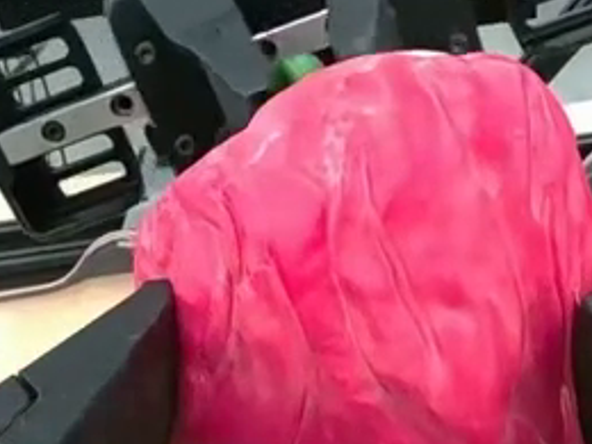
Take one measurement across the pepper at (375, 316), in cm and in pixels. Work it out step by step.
Real size ~ 5.3 cm
Opposite edges: (178, 316), (572, 316)
Size in pixels = 572 - 178 = 394 px
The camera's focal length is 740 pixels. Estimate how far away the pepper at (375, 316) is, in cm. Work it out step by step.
Depth = focal length * real size / size in pixels = 740 * 5.3 / 394 = 10.0 cm
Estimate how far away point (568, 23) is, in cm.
19.8
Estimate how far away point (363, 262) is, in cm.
9.2
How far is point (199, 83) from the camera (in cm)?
17.5
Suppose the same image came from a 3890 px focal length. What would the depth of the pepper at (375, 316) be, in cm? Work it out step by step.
Depth = focal length * real size / size in pixels = 3890 * 5.3 / 394 = 52.3 cm
